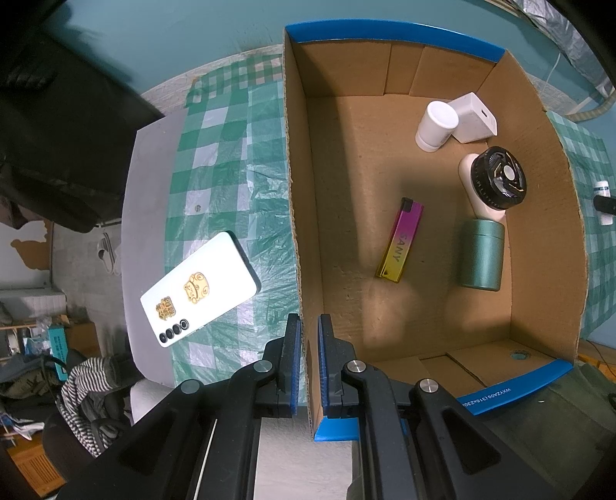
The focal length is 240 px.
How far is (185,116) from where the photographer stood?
0.837ft

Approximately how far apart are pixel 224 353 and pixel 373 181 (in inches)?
9.32

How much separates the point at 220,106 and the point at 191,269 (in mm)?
212

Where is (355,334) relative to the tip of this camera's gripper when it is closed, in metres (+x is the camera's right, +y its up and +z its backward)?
(0.047, -0.037, -0.082)

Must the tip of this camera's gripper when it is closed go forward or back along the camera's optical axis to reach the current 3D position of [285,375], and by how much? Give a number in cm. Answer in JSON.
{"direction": "back", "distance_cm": 5.4}

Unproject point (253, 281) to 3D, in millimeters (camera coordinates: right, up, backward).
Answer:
(-52, -22, -227)

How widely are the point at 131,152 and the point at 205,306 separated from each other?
0.83 metres

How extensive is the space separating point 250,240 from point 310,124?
141 mm

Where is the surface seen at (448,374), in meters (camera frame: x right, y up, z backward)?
(0.121, -0.098, -0.157)

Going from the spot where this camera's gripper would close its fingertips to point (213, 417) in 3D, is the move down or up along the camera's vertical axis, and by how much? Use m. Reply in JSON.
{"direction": "down", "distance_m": 0.020}

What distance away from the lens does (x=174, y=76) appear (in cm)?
59.5

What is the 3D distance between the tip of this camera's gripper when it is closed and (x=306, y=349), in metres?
0.02

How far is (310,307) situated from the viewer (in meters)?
0.14

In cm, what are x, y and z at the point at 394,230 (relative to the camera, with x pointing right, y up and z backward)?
(8.1, 2.6, -20.6)

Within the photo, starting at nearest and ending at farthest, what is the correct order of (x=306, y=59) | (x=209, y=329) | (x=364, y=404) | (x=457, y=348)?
(x=364, y=404) < (x=306, y=59) < (x=457, y=348) < (x=209, y=329)

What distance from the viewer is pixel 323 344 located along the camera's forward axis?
3.78 inches

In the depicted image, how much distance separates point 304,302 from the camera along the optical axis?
0.394 ft

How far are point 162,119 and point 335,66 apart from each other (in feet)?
0.86

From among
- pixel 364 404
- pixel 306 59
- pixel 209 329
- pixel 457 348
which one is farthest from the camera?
pixel 209 329

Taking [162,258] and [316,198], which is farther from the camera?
[162,258]

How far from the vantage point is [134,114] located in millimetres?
631

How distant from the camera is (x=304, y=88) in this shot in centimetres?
20.9

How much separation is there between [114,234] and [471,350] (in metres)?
1.65

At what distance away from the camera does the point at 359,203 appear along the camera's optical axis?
0.712 ft

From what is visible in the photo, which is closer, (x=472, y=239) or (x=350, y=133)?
(x=472, y=239)

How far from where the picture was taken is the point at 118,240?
1084mm

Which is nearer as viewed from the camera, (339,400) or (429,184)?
(339,400)
